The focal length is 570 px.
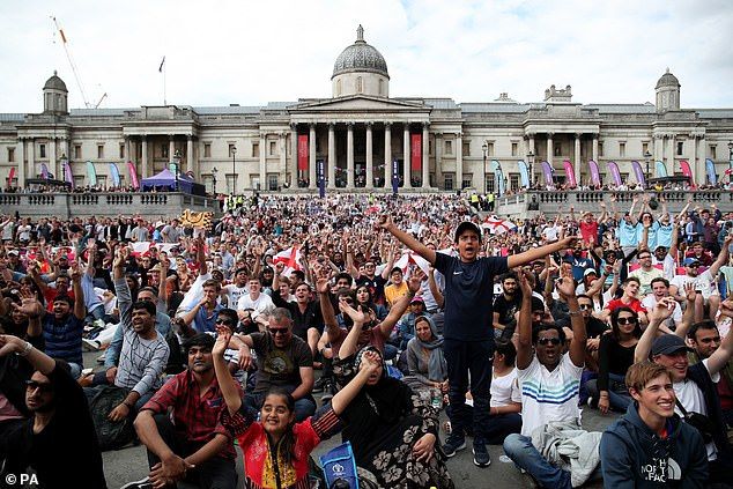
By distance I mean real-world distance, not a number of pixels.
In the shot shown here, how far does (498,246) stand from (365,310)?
10069 mm

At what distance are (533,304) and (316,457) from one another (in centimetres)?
347

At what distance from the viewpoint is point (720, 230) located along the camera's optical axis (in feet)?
58.0

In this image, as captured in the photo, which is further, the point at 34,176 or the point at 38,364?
the point at 34,176

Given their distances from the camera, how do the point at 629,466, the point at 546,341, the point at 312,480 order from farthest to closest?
the point at 546,341 → the point at 312,480 → the point at 629,466

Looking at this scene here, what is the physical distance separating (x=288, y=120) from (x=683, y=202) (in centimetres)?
4564

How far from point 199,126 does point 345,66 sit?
65.0 ft

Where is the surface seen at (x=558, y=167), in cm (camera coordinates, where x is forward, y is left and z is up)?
(6906, -2329, 937)

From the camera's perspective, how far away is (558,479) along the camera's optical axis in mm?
5199

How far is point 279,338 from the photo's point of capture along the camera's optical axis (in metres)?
6.16

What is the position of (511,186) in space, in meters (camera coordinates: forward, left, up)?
(68.94, -17.52, 6.98)

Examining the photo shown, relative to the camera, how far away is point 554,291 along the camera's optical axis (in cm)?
1170

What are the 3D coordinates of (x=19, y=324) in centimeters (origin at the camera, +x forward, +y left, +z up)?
(761, 463, -106)

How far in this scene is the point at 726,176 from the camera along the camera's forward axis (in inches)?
2625

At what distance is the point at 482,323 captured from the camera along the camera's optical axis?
5680 millimetres

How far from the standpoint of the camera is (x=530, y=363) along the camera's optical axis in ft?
19.2

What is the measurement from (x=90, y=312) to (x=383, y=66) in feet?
218

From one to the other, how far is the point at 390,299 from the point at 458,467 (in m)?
5.69

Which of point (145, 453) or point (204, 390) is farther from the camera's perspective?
point (145, 453)

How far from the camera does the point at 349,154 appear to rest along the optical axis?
65562mm

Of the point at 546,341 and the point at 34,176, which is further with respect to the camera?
the point at 34,176

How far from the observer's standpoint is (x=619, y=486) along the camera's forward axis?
372cm

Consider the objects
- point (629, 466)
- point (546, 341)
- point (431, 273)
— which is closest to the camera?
point (629, 466)
